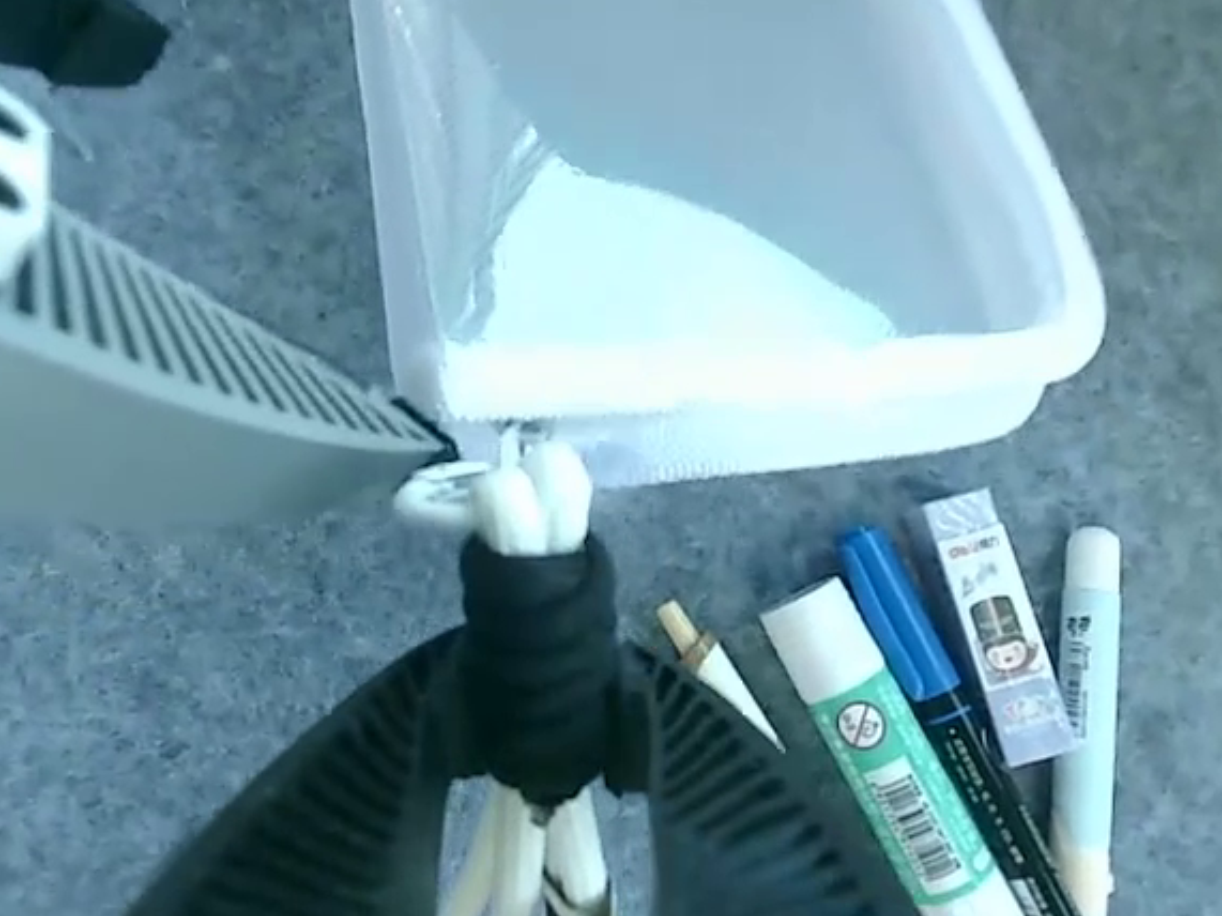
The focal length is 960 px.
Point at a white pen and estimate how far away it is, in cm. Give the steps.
Position in the image: (1092, 602)
Opposite edges: (1080, 909), (1092, 527)
Apparent size = √((1092 − 1080)² + (909 − 527)²) = 382 px
Actual size ≈ 8.3 cm
Depth = focal length × actual size ÷ apparent size = 960 × 8.3 ÷ 382 = 20.9 cm
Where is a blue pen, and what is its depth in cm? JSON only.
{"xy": [882, 591], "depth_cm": 21.4}
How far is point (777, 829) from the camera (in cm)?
9.1
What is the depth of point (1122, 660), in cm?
22.8
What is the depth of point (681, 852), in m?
0.089
